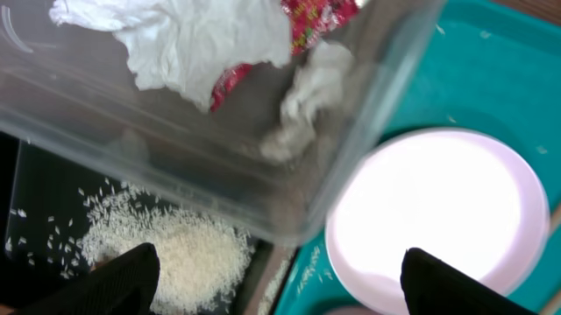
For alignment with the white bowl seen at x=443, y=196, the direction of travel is right.
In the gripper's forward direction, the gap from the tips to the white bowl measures 15 cm.
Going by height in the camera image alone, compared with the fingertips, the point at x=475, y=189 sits higher.
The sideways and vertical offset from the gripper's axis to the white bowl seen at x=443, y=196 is 15 cm right and 7 cm down.
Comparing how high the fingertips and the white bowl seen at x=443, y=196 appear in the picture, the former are lower.
